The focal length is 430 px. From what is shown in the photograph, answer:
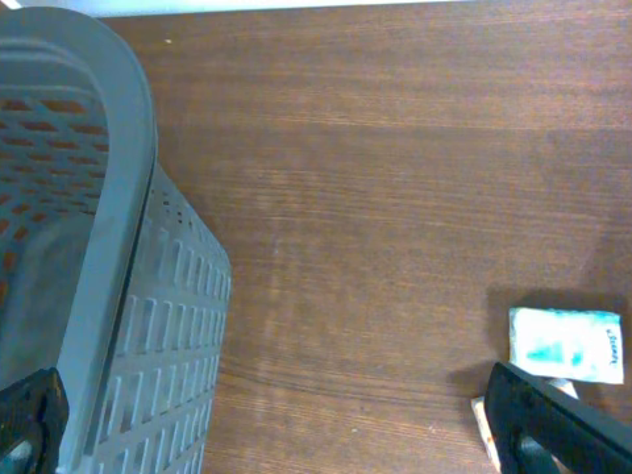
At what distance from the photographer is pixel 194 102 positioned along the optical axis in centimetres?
48.4

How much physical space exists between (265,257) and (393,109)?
0.664 ft

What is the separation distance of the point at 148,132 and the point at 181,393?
19.8cm

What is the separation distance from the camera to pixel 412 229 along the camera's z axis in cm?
42.1

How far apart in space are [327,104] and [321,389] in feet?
0.953

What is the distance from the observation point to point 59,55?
0.553 feet

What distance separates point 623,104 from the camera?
42.5 centimetres

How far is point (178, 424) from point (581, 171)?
40.9 centimetres

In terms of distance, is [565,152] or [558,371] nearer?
[558,371]

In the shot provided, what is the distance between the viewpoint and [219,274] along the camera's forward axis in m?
0.363

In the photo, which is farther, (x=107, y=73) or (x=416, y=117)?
(x=416, y=117)

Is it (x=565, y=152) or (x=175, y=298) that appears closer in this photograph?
(x=175, y=298)

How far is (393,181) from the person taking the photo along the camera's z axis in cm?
43.5

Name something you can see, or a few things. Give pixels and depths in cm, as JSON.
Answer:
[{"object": "teal packet", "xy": [564, 345], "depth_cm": 35.5}]

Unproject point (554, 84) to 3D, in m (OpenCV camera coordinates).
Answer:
(0.233, -0.149, 0.438)

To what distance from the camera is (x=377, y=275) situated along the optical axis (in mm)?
414

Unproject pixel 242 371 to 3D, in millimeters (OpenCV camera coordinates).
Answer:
(-71, 130, 406)

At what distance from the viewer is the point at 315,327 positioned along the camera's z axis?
1.341ft
